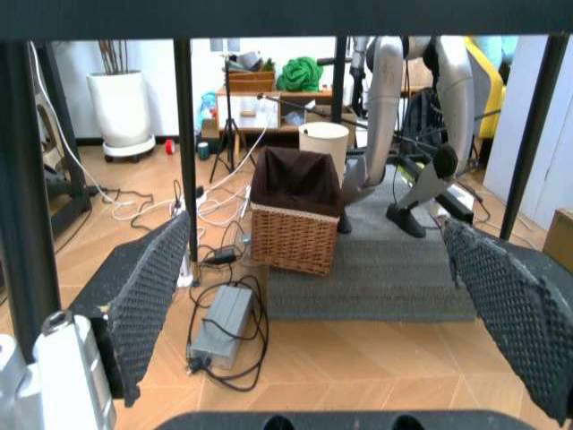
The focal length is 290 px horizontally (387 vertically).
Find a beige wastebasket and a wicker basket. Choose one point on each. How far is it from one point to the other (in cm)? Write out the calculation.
Beige wastebasket: pixel (322, 138), depth ≈ 130.3 cm
Wicker basket: pixel (295, 216), depth ≈ 96.3 cm
Gap across the image ≈ 29.3 cm
Depth gap = 130.3 - 96.3 = 34.0 cm
Total distance = sqrt(gap across the image^2 + depth gap^2) = sqrt(29.3^2 + 34.0^2) = 44.9 cm
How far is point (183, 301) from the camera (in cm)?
111.0
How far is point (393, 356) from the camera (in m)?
0.916
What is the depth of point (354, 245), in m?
1.177
